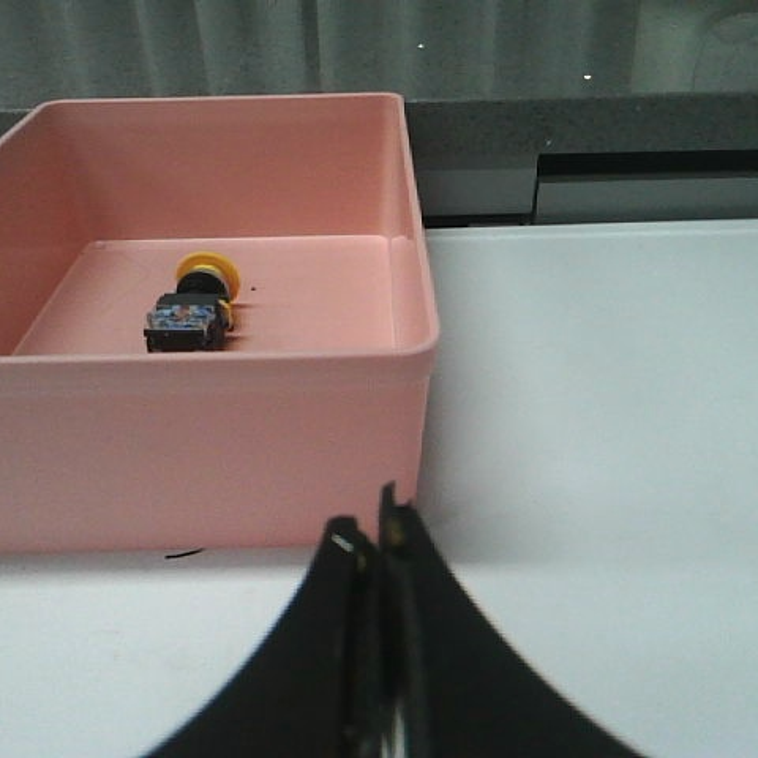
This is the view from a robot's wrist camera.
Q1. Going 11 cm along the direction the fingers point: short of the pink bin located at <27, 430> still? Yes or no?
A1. yes

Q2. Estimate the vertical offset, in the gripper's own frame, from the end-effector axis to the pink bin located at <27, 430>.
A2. Move the gripper 5.0 cm down.

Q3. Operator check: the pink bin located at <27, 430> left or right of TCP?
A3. Left, I think.

